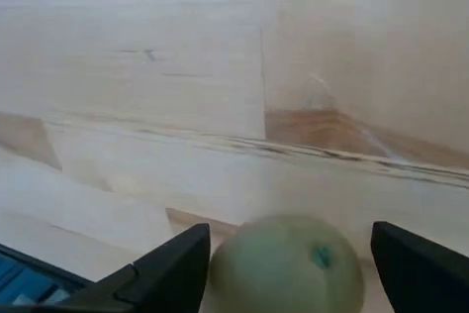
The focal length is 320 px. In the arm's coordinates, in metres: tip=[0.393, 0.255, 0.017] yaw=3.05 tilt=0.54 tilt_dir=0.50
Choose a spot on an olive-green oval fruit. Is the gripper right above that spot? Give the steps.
Olive-green oval fruit: at (285, 288)
Where the gripper would land: (297, 233)
Offset right in the picture ≈ 0.005 m, after correcting for the viewing angle (in raw pixels, the point is left of the landing spot)
Offset up in the picture ≈ -0.006 m
Picture right, in the arm's axes = (cos(yaw), sin(yaw)) = (cos(3.05), sin(3.05)) = (-0.996, 0.091)
Picture up, in the arm's axes = (-sin(yaw), cos(yaw)) = (-0.091, -0.996)
Move = offset right × picture right + offset up × picture up = 0.005 × (-0.996, 0.091) + (-0.006) × (-0.091, -0.996) = (-0.004, 0.006) m
New position = tip + move = (0.393, 0.255) + (-0.004, 0.006) = (0.389, 0.261) m
Length of the move = √((-0.004)² + 0.006²) = 0.007 m
Lined up (within 0.02 m)? 0.007 < 0.02, so yes
